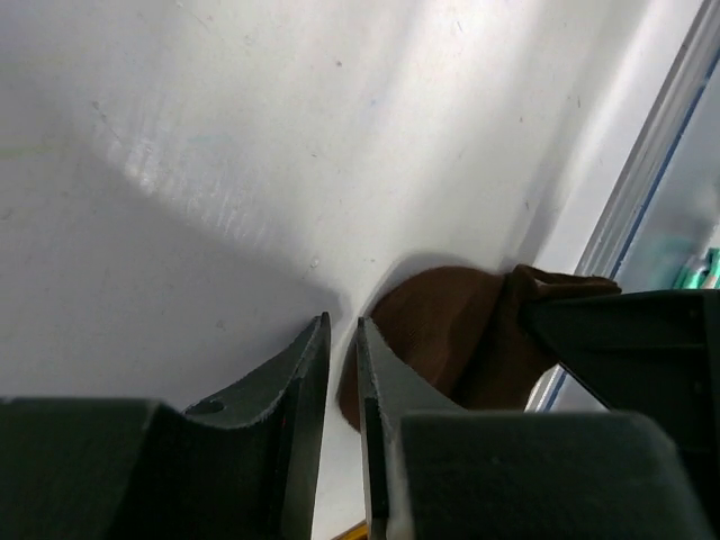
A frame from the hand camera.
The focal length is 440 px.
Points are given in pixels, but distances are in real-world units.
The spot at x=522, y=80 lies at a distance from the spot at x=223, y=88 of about 134 mm.
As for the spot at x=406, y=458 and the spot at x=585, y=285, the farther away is the spot at x=585, y=285.
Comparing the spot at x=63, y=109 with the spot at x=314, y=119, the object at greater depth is the spot at x=314, y=119.
